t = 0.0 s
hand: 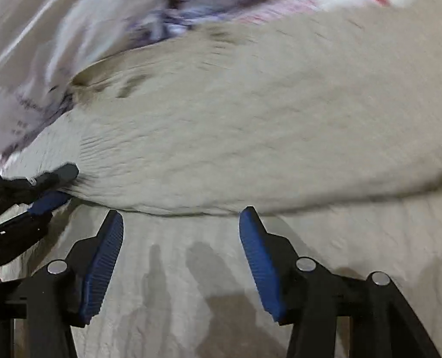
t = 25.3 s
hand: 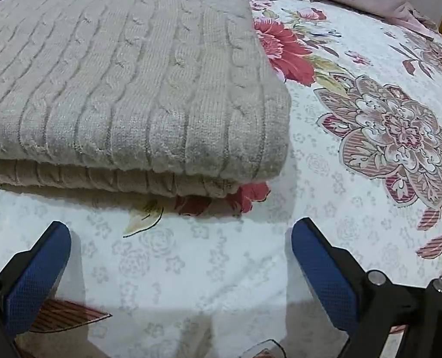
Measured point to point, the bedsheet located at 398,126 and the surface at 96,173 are two hundred seven millimetres apart.
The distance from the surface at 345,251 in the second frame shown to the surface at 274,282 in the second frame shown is thirty-three millimetres.
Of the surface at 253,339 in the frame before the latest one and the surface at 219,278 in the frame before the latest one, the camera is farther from the surface at 219,278 in the frame before the latest one.
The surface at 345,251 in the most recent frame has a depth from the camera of eighty-nine millimetres.
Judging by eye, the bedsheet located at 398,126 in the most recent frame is one hundred seventy-one millimetres from the camera.
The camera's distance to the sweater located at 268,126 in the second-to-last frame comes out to one hundred sixty-two millimetres.
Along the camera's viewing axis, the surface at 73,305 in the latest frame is ninety-two millimetres out.
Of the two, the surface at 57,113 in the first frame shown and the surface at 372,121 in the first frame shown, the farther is the surface at 57,113 in the first frame shown.
